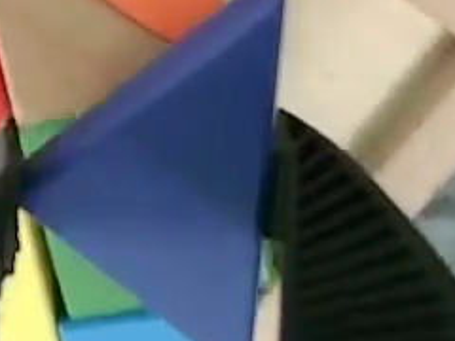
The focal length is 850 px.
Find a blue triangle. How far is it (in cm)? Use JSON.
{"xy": [150, 184], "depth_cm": 11.9}
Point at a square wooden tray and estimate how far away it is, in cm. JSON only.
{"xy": [412, 52], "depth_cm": 13.7}
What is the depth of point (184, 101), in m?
0.112
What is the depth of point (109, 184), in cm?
11.9
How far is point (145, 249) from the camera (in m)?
0.124
